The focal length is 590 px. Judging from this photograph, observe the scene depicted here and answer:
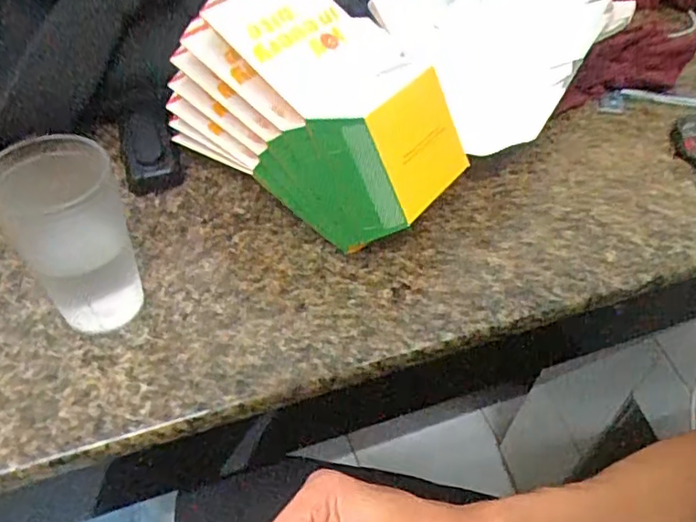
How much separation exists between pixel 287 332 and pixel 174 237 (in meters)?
0.144

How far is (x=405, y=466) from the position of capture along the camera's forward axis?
3.990ft

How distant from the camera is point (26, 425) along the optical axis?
388 millimetres

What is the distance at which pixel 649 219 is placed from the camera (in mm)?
535

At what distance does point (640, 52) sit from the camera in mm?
670

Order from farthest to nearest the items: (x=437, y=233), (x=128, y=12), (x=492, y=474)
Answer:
(x=492, y=474) > (x=128, y=12) > (x=437, y=233)

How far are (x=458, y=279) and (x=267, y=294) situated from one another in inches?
6.11

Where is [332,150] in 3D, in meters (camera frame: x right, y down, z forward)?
(-0.012, -0.080, 0.429)

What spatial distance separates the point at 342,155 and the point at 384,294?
117mm

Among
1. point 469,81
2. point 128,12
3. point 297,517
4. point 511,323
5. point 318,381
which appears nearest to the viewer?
point 297,517

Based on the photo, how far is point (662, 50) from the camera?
68.0 cm

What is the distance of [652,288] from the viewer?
1.634 ft

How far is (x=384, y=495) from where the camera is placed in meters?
0.311

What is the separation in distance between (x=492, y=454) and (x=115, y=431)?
3.259 feet

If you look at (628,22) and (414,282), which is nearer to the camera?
(414,282)

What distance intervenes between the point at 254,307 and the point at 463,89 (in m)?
0.740

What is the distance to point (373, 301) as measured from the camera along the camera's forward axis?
46.6 cm

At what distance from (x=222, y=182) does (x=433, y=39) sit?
40.1 centimetres

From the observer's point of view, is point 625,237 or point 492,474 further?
point 492,474

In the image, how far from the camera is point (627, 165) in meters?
0.586

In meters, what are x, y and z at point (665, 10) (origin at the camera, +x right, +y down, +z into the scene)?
(0.407, -0.321, 0.767)

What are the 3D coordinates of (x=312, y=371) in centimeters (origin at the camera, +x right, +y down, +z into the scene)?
(-2.5, 8.0, 42.2)

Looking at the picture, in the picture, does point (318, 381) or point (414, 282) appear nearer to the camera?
point (318, 381)
